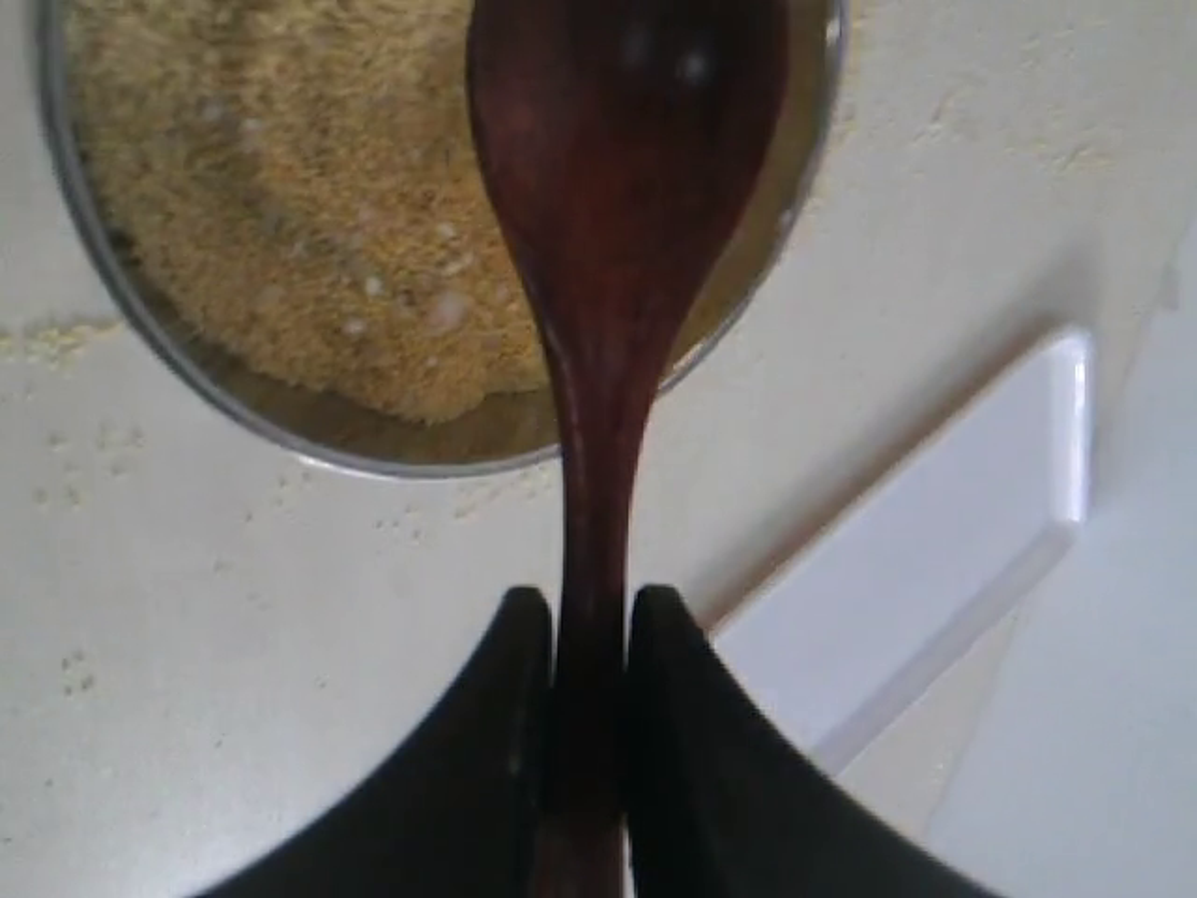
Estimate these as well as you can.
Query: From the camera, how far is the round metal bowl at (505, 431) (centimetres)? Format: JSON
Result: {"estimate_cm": 18.5}
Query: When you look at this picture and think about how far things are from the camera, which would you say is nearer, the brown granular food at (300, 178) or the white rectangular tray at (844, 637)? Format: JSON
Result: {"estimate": "brown granular food"}
